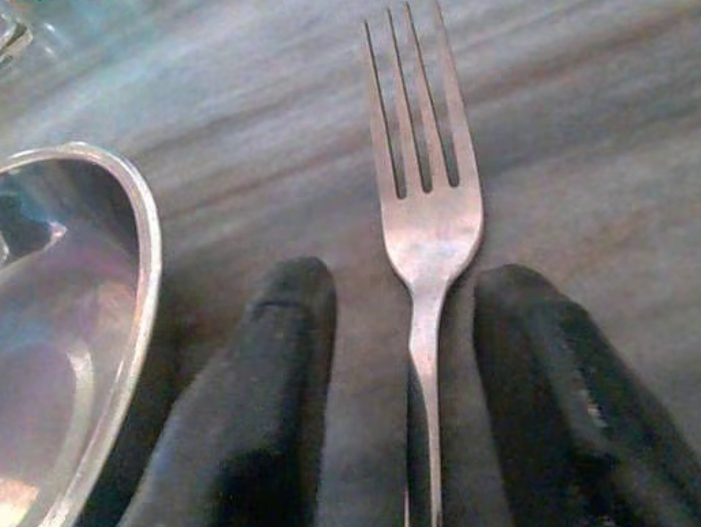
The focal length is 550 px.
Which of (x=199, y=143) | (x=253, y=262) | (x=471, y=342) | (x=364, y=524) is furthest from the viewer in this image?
(x=199, y=143)

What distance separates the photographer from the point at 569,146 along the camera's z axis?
11.4 cm

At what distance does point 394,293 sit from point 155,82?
0.516ft

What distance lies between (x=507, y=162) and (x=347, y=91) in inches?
2.29

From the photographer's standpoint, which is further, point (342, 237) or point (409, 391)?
point (342, 237)

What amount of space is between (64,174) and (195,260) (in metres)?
0.040

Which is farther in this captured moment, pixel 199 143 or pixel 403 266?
pixel 199 143

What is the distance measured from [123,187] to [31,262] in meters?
0.046

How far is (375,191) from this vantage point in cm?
13.4

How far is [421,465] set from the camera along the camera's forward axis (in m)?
0.091

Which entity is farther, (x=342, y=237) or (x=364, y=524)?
(x=342, y=237)

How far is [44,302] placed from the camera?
0.157m

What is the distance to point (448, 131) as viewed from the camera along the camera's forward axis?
0.466 ft

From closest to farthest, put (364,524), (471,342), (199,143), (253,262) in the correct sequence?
(364,524) < (471,342) < (253,262) < (199,143)

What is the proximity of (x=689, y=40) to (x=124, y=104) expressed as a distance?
0.196 meters

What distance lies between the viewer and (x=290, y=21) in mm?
200

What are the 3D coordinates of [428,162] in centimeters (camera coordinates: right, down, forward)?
(2.0, -2.5, 13.7)

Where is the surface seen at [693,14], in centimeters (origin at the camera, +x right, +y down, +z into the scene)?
(7.7, -5.6, 12.0)

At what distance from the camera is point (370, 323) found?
108 millimetres

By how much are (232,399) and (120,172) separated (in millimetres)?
96

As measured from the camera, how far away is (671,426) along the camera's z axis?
0.070m

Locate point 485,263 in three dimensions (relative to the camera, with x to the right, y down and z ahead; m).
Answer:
(0.029, 0.000, 0.115)

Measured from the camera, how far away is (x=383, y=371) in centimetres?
10.0
